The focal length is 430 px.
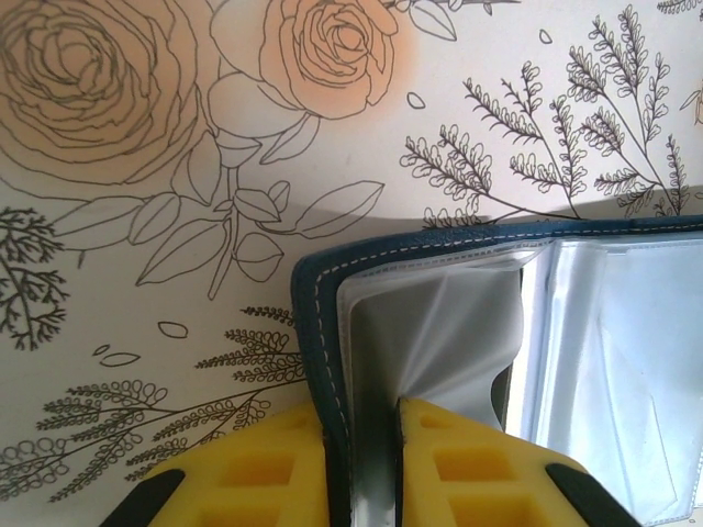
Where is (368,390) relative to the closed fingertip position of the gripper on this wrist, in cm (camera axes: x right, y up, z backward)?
(0.1, 0.8, 0.4)

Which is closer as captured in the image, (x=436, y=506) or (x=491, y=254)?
(x=436, y=506)

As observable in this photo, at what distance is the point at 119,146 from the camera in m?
0.069

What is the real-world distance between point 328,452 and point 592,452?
0.102m

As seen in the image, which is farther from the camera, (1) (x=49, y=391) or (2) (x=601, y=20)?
(2) (x=601, y=20)

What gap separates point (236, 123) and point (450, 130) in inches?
1.81

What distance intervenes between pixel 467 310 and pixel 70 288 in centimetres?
7.9

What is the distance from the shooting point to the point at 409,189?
93 mm

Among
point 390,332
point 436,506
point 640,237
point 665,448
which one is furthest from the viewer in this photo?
point 665,448

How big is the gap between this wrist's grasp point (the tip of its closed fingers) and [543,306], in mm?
56

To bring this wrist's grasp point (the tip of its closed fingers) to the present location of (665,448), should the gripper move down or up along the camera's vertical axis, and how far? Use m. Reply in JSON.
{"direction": "down", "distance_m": 0.029}

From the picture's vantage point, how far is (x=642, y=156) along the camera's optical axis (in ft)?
0.399

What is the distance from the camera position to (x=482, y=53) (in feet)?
0.304

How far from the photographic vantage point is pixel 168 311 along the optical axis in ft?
0.256

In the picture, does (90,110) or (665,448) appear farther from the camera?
(665,448)

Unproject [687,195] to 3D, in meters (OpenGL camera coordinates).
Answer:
(0.105, 0.022, -0.134)

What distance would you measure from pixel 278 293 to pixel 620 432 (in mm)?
121

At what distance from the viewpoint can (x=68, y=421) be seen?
0.247 feet

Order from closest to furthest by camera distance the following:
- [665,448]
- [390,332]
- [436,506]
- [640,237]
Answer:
[436,506]
[390,332]
[640,237]
[665,448]

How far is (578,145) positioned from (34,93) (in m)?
0.116

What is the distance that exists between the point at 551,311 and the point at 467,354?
30 millimetres

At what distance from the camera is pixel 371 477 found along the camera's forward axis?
0.096 meters

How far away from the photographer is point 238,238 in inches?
3.17

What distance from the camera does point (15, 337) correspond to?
69 mm

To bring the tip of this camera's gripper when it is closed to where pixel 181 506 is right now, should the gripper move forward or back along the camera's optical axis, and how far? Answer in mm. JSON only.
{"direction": "back", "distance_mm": 39}

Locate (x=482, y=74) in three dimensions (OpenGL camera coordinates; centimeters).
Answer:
(2.8, 4.2, -9.4)

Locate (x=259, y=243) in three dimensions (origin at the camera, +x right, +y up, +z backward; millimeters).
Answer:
(-18, 4, -82)
